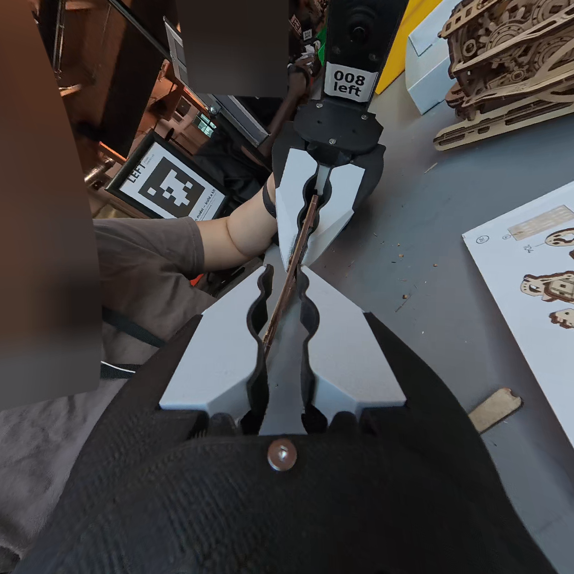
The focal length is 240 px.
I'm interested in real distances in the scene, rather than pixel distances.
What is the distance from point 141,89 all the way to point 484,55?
6176 millimetres

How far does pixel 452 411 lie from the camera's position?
0.202 ft

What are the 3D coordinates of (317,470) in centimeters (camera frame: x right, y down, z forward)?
(0.6, 3.6, 4.8)

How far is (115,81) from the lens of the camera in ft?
14.192

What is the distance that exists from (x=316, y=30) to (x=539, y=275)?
5.429 ft

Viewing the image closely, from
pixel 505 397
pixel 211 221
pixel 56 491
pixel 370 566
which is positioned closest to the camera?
pixel 370 566

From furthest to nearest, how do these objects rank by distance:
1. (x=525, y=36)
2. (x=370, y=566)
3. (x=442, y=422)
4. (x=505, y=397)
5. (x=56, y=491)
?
(x=56, y=491) → (x=525, y=36) → (x=505, y=397) → (x=442, y=422) → (x=370, y=566)

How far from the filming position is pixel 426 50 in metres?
0.358

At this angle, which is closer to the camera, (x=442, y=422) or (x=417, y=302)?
(x=442, y=422)

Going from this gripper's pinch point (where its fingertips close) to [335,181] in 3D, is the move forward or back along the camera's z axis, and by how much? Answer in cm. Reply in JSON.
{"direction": "forward", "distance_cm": 3.2}

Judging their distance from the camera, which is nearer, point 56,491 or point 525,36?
point 525,36

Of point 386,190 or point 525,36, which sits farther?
point 386,190

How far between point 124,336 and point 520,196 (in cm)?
39.7

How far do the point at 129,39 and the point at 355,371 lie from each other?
241.57 inches

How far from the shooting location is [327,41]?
165mm

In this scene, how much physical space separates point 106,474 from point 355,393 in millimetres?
59

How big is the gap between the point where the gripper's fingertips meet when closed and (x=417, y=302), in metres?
0.095

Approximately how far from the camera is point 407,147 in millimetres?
270

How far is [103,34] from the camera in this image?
3.839 m

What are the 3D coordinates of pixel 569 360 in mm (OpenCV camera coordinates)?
(105, 27, 89)

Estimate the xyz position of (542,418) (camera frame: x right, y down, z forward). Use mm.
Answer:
(104, 54, 98)

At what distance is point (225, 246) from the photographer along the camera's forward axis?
461 mm

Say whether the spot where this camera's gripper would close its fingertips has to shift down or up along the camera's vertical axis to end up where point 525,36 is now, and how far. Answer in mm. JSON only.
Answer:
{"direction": "up", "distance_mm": 127}

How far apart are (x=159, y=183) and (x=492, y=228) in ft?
2.845

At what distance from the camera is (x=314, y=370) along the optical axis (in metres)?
0.072

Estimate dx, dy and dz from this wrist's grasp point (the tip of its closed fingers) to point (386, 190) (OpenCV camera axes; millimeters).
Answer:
(109, -91, 107)

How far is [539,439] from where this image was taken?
0.313 ft
